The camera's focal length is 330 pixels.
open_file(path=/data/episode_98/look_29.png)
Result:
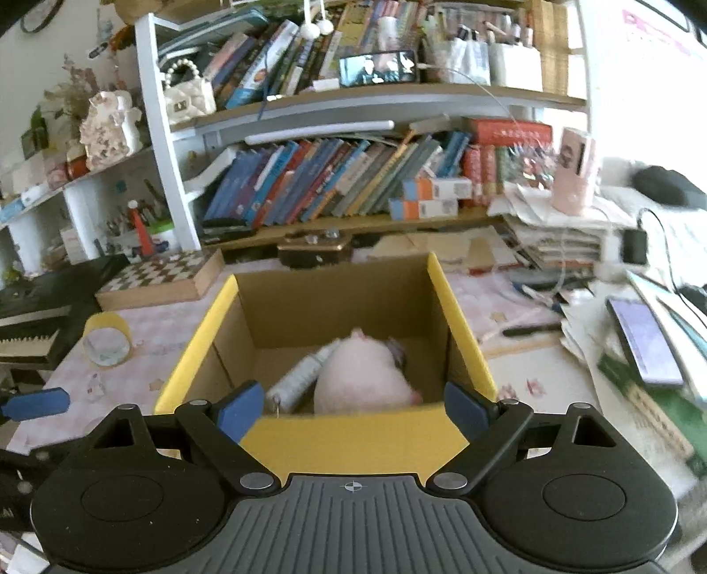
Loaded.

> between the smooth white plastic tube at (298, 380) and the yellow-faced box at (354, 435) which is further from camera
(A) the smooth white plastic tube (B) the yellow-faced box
(A)
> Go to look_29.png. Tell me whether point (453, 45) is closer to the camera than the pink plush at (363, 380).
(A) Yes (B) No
(B)
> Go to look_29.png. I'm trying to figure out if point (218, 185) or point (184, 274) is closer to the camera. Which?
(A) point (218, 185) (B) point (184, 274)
(B)
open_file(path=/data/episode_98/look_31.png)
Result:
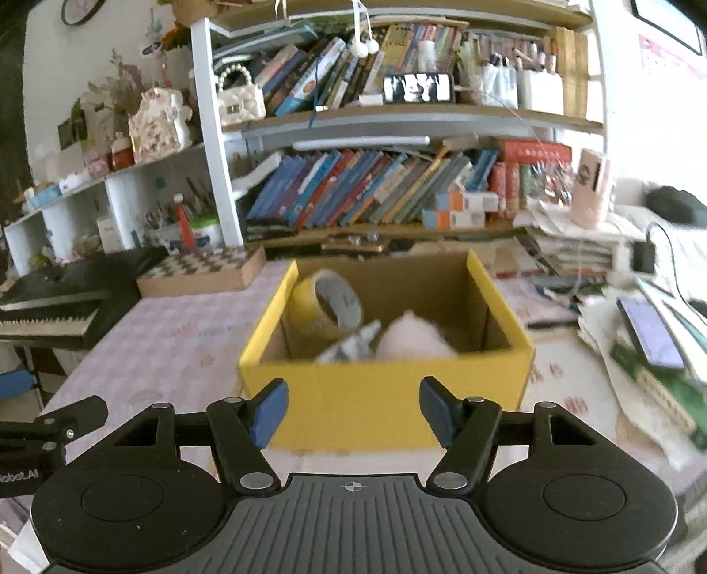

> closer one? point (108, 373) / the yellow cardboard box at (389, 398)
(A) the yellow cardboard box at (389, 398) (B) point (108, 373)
(A)
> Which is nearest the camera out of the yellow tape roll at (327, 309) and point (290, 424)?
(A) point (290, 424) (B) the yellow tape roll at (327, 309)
(A)
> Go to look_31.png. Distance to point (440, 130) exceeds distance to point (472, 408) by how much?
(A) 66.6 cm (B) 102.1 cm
(A)
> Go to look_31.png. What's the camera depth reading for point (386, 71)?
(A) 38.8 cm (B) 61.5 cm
(B)
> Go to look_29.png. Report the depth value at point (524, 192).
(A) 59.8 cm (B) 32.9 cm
(A)
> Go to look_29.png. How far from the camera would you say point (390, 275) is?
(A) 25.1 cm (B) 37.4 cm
(B)
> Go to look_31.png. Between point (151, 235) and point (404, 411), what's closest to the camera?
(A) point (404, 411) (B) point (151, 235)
(A)
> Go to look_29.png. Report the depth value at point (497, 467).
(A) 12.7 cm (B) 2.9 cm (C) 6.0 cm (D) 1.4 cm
(C)
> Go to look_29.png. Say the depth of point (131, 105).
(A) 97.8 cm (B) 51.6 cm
(B)
